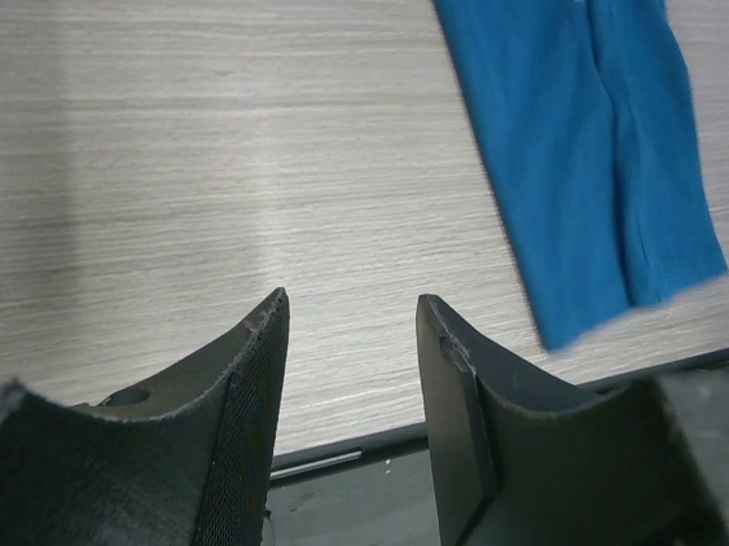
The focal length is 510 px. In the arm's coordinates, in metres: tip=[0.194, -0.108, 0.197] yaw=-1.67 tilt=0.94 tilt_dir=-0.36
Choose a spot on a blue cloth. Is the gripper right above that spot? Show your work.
Blue cloth: at (578, 92)
Spot straight below the gripper: (261, 272)
Error right in the image ≈ 0.247 m
Error up in the image ≈ 0.139 m
Image right, in the arm's axes = (cos(yaw), sin(yaw)) = (cos(-1.67), sin(-1.67)) = (-0.099, -0.995)
Image up, in the arm's axes = (-sin(yaw), cos(yaw)) = (0.995, -0.099)
Move = error right × image right + error up × image up = 0.247 × (-0.099, -0.995) + 0.139 × (0.995, -0.099) = (0.114, -0.260) m
Goal = tip + move = (0.194, -0.108) + (0.114, -0.260) = (0.308, -0.368) m
Distance to move = √(0.114² + (-0.260)²) = 0.284 m
Lined up (within 0.02 m)? 0.284 ≥ 0.02, so no
